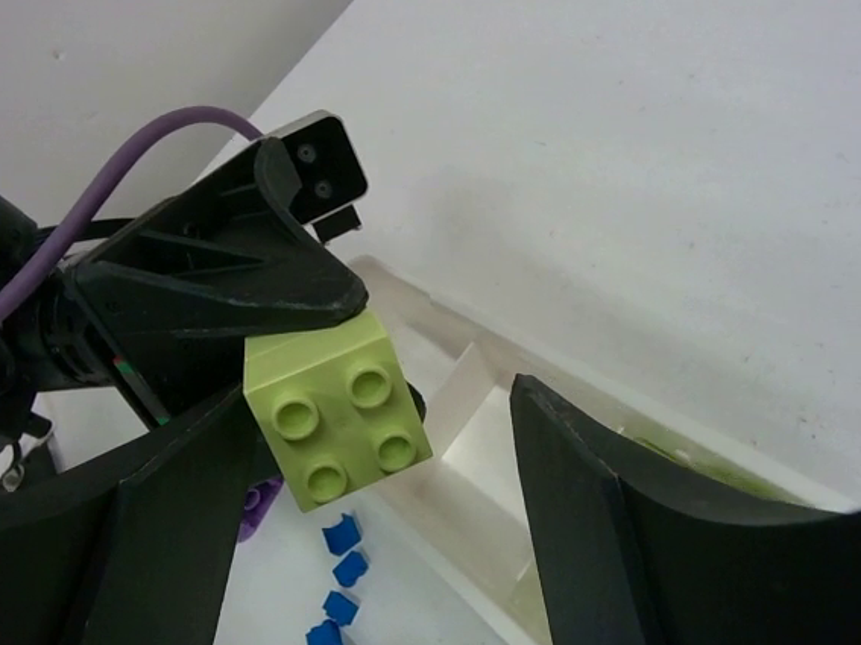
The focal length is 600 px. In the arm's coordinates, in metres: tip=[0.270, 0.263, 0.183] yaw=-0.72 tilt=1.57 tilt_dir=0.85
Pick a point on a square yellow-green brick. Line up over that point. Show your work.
Square yellow-green brick: at (330, 399)
Spot straight below the gripper: (384, 391)
Error right in the picture ~ -0.002 m
Error up in the picture ~ -0.013 m
Picture right, in the arm's axes = (cos(yaw), sin(yaw)) = (cos(-0.72), sin(-0.72)) = (0.752, -0.659)
Picture up, in the arm's axes = (-sin(yaw), cos(yaw)) = (0.659, 0.752)
Move = error right * picture right + error up * picture up = -0.002 * (0.752, -0.659) + (-0.013) * (0.659, 0.752) = (-0.010, -0.008) m
Target = tip + move = (0.270, 0.263) + (-0.010, -0.008) = (0.260, 0.255) m
Length of the move = sqrt((-0.010)**2 + (-0.008)**2) = 0.013 m
Lined up before moving (within 0.02 m)? 0.013 < 0.02, so yes
